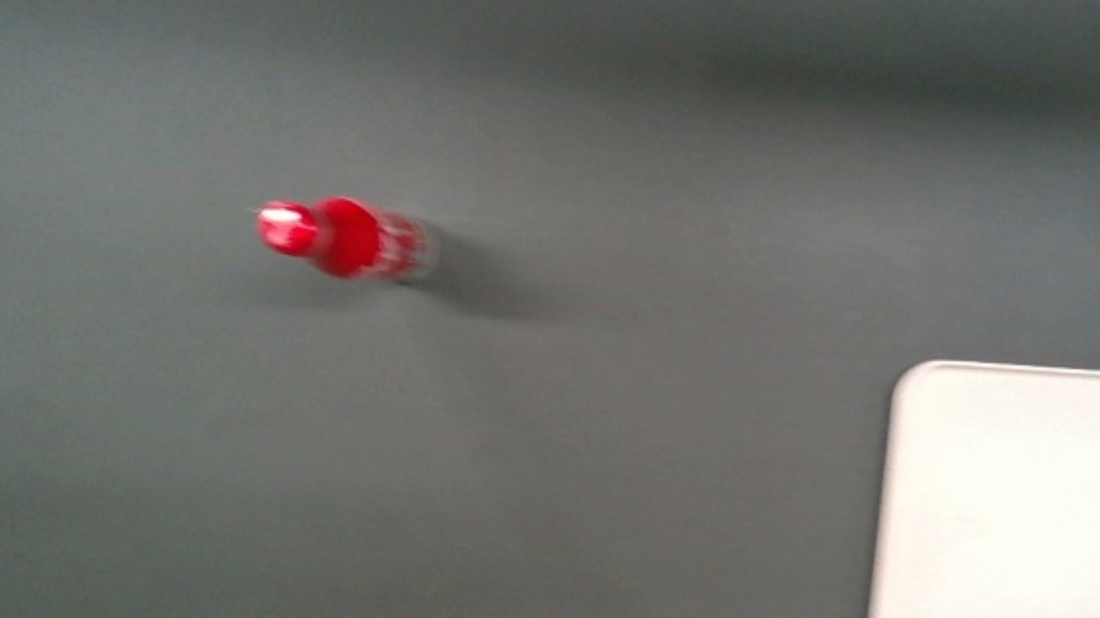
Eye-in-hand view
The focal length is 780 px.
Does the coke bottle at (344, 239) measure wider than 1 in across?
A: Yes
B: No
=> A: Yes
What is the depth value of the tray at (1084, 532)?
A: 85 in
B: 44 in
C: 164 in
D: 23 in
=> D: 23 in
